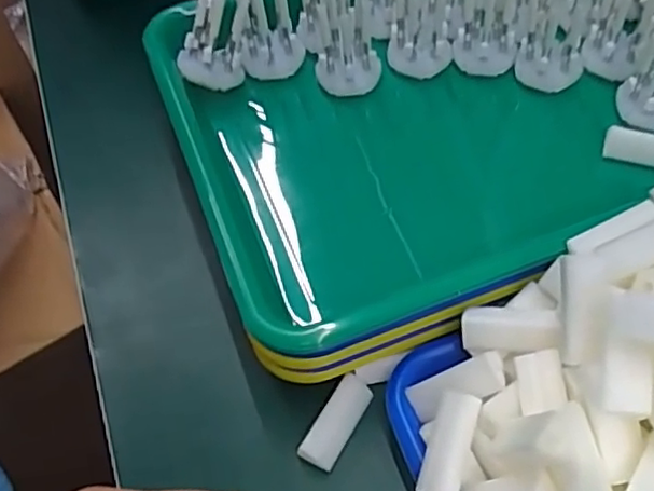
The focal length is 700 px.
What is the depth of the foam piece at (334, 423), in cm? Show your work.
Endpoints: (361, 378), (310, 465)
Real size ≈ 4.9 cm
Size in pixels = √((361 - 310)² + (465 - 378)²) = 101 px
Depth = focal length × real size / size in pixels = 700 × 4.9 / 101 = 34.0 cm
